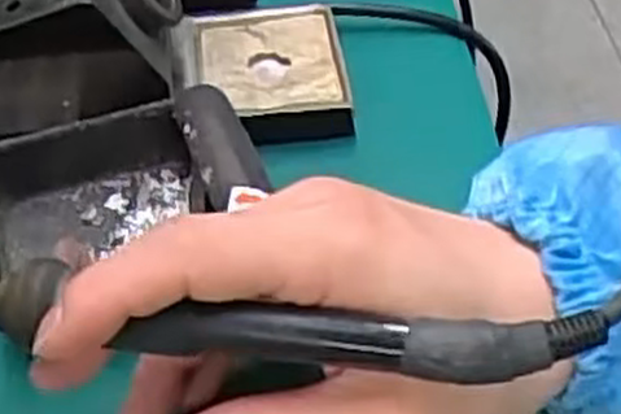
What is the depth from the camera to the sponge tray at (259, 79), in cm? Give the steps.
Edge pixels: (174, 76), (348, 76)
Actual span across the line of sight ≈ 7.1 cm
Span in pixels = 348 − 174 = 174 px
Focal length ≈ 1020 px
Distance = focal length × actual span ÷ span in pixels = 1020 × 7.1 ÷ 174 = 41.6 cm
